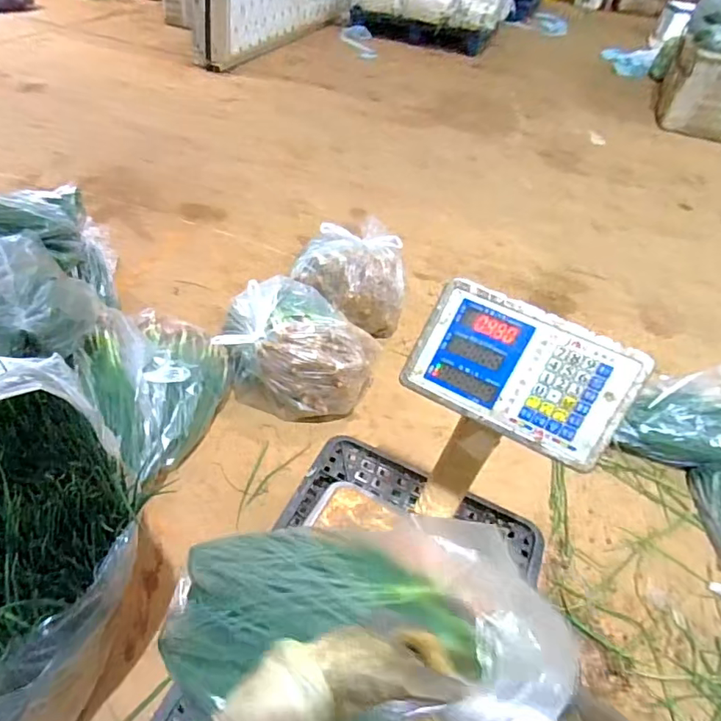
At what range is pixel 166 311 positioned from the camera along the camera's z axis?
1.291 metres

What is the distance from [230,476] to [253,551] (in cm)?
46.8

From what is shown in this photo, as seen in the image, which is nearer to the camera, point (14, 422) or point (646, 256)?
point (14, 422)

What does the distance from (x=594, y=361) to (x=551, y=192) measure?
1746 mm

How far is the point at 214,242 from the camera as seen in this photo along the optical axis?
4.941 ft

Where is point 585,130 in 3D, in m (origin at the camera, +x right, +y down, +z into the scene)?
(0.942, -1.009, 2.565)

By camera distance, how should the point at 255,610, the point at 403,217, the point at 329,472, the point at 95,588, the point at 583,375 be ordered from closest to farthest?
the point at 95,588 → the point at 255,610 → the point at 583,375 → the point at 329,472 → the point at 403,217

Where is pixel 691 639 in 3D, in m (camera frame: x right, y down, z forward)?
(0.538, 0.472, 0.963)

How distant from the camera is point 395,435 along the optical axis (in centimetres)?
113.7

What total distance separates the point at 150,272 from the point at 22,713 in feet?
3.674

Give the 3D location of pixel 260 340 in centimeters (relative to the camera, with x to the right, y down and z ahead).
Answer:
(-21.9, -4.1, 105.6)

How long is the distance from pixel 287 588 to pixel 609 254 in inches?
69.92

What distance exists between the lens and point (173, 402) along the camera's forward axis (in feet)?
3.174

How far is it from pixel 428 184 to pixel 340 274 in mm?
847

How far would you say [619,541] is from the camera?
106.8cm

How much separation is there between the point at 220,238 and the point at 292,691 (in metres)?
1.404

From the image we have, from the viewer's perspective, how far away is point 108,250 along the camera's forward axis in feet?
4.232

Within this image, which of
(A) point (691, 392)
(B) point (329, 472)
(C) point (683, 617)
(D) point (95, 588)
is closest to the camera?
(D) point (95, 588)

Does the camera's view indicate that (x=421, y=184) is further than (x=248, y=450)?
Yes

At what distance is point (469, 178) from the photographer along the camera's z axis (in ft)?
6.543

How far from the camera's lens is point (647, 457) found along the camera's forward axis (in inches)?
47.89

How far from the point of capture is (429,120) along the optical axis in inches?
95.20

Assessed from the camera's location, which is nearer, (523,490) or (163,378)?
(163,378)
